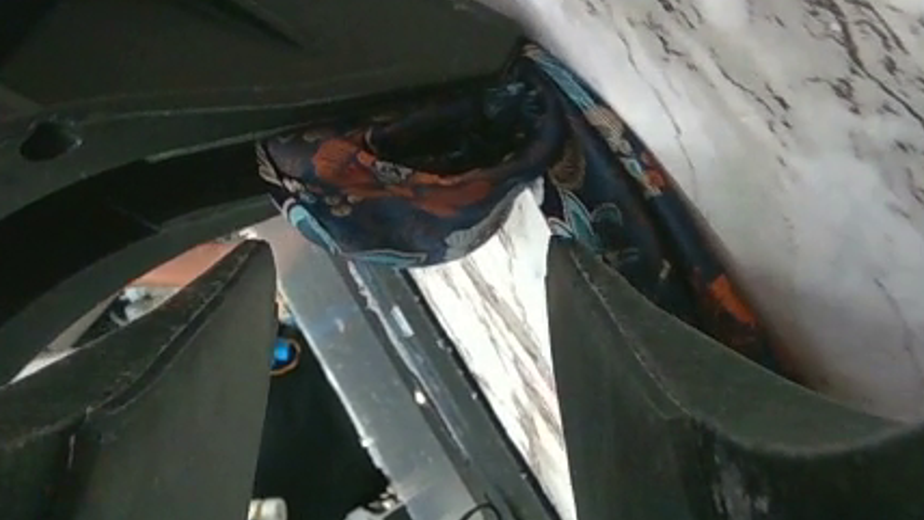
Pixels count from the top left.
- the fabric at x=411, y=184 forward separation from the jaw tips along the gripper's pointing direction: 0.01m.
